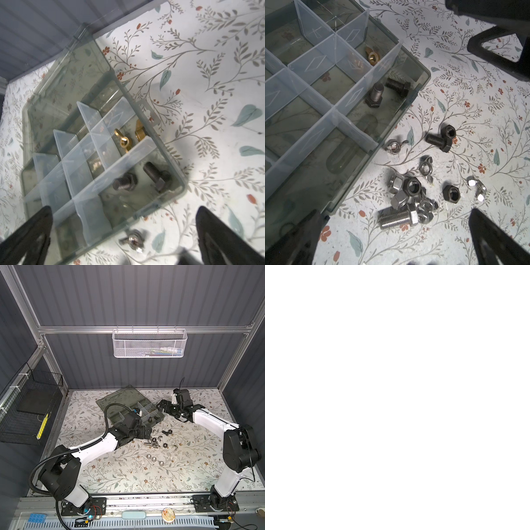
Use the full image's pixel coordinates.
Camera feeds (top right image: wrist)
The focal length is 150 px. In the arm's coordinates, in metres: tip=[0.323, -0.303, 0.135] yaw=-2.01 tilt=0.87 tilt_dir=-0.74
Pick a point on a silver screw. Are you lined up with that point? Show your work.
Silver screw: at (397, 219)
Spot straight below the gripper: (365, 203)
Error right in the image ≈ 0.040 m
Error up in the image ≈ -0.018 m
Image right, in the arm's axes = (cos(yaw), sin(yaw)) = (cos(-2.01), sin(-2.01)) = (-0.425, -0.905)
Image up, in the arm's axes = (-sin(yaw), cos(yaw)) = (0.905, -0.425)
Move = error right × image right + error up × image up = 0.040 × (-0.425, -0.905) + (-0.018) × (0.905, -0.425) = (-0.033, -0.029) m
New position = tip + move = (0.323, -0.303) + (-0.033, -0.029) = (0.290, -0.332) m
Length of the move = √((-0.033)² + (-0.029)²) = 0.044 m
Lined up (within 0.02 m)? 0.044 ≥ 0.02, so no
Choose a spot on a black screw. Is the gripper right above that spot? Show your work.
Black screw: at (437, 141)
Spot straight below the gripper: (365, 203)
Error right in the image ≈ 0.113 m
Error up in the image ≈ 0.087 m
Image right, in the arm's axes = (cos(yaw), sin(yaw)) = (cos(-2.01), sin(-2.01)) = (-0.425, -0.905)
Image up, in the arm's axes = (-sin(yaw), cos(yaw)) = (0.905, -0.425)
Move = error right × image right + error up × image up = 0.113 × (-0.425, -0.905) + 0.087 × (0.905, -0.425) = (0.031, -0.139) m
New position = tip + move = (0.323, -0.303) + (0.031, -0.139) = (0.354, -0.442) m
Length of the move = √(0.031² + (-0.139)²) = 0.142 m
Lined up (within 0.02 m)? 0.142 ≥ 0.02, so no
